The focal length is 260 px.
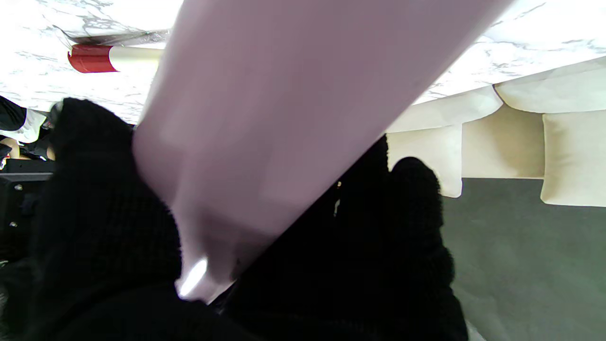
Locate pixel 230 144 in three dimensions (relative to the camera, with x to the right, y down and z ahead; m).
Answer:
(-0.018, -0.010, 0.069)

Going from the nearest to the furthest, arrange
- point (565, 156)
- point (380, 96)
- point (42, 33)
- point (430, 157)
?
point (380, 96), point (42, 33), point (565, 156), point (430, 157)

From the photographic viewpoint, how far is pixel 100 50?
310 mm

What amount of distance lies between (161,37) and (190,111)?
0.305 m

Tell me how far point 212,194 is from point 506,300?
1.932 feet

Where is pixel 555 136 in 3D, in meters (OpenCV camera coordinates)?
(0.417, -0.073, 0.412)

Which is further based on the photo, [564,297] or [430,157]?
[430,157]

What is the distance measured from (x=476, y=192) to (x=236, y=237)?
0.555 metres

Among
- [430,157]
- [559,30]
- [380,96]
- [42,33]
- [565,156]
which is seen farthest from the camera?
[430,157]

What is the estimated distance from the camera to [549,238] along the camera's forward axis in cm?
41.8

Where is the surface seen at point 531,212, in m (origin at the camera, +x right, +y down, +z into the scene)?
(0.402, 0.053, 0.438)

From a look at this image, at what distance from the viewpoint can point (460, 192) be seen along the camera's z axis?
521 mm

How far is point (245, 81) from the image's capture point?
6.1 cm

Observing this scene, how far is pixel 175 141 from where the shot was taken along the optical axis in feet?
0.227

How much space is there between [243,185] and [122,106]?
0.688 metres

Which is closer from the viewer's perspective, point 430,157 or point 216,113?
point 216,113

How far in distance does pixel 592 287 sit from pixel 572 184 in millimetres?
156

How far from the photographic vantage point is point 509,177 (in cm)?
46.1

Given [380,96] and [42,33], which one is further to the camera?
[42,33]

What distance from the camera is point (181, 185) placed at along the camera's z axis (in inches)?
2.93

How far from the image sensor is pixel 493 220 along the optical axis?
0.478 metres

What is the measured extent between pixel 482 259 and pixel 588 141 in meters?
0.248

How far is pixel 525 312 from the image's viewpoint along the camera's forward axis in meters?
0.436
